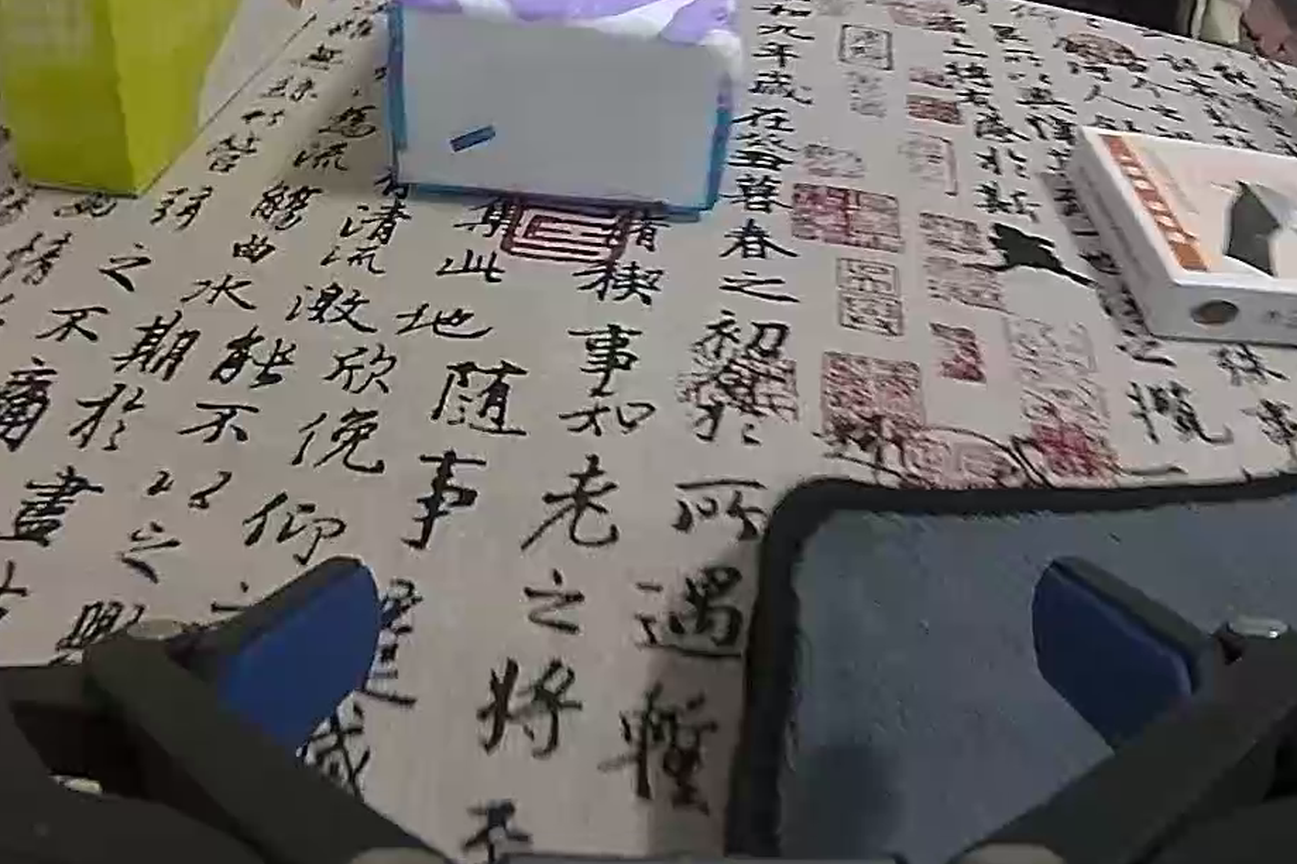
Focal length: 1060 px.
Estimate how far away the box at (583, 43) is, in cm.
29.5
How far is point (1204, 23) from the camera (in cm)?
117.4
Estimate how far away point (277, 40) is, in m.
0.380
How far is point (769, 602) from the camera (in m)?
0.182
